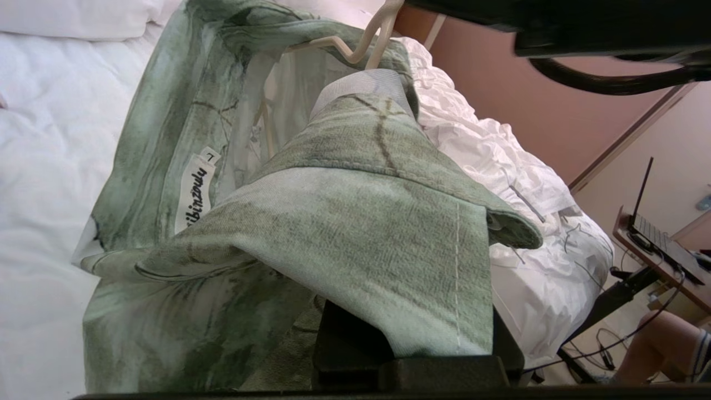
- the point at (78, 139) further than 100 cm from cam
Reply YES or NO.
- NO
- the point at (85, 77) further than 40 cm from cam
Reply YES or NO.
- YES
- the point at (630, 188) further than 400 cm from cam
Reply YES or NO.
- NO
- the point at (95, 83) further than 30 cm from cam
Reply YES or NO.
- YES
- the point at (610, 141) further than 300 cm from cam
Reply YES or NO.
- NO
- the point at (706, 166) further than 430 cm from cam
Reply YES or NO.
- NO
